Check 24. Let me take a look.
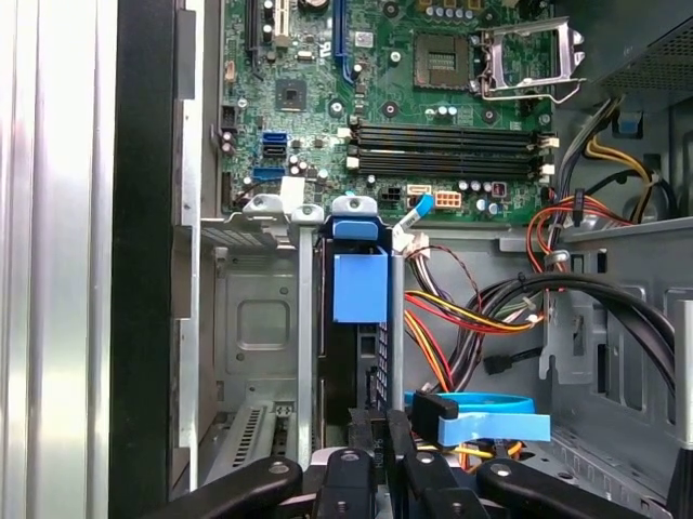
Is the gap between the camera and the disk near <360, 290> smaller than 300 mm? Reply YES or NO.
YES
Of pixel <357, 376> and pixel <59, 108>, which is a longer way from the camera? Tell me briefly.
Looks like pixel <59, 108>.
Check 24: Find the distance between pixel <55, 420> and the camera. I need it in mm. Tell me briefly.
298 mm.
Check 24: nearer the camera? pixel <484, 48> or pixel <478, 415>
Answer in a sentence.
Pixel <478, 415> is closer.
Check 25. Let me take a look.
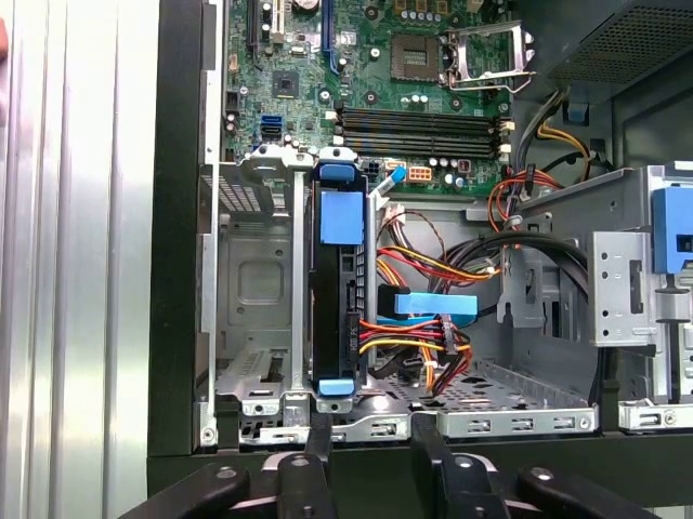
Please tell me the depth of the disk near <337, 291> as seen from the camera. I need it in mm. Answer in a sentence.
It's roughly 213 mm from the lens.
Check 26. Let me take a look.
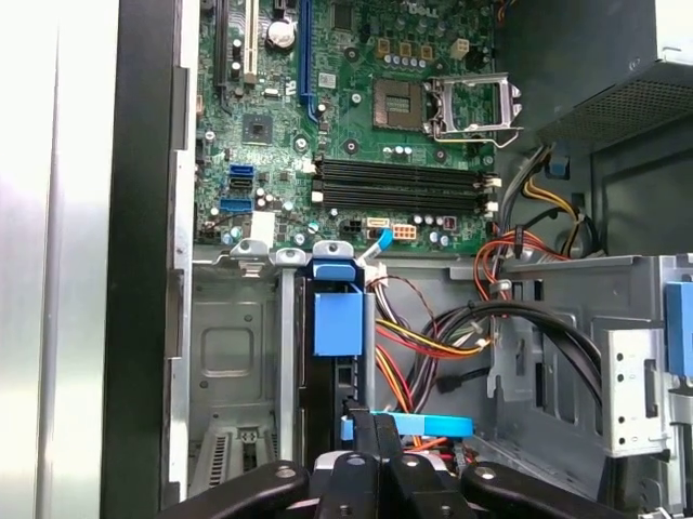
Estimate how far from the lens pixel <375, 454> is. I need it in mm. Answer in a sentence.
Its depth is about 119 mm.
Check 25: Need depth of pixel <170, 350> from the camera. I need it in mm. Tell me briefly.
Roughly 182 mm from the viewpoint.
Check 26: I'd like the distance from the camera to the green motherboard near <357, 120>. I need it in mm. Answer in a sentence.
The green motherboard near <357, 120> sits about 331 mm away.
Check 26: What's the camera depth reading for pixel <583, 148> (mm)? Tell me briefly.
About 365 mm.
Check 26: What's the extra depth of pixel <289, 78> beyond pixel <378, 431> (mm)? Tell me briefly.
Looks like 181 mm.
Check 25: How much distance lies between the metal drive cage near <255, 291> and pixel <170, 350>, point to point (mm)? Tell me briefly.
172 mm or so.
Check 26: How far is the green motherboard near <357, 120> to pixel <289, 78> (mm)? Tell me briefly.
roughly 60 mm
